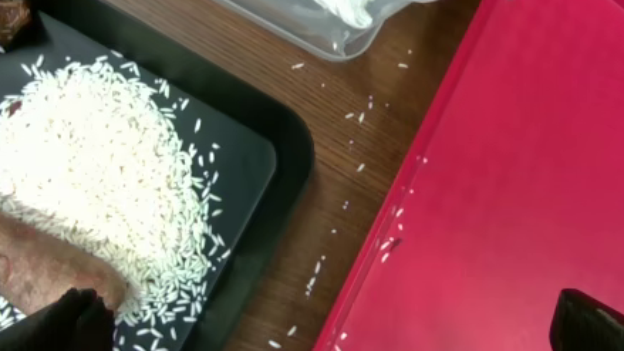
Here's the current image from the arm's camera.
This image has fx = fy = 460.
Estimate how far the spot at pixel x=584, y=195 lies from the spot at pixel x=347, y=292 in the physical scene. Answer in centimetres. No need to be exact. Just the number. 18
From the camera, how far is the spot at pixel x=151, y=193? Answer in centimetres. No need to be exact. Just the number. 23
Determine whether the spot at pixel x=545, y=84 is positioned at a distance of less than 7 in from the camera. No.
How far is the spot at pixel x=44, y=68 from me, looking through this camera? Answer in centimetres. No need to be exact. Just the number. 22
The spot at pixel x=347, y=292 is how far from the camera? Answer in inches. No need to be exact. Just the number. 10
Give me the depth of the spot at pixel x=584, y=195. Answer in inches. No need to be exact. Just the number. 12
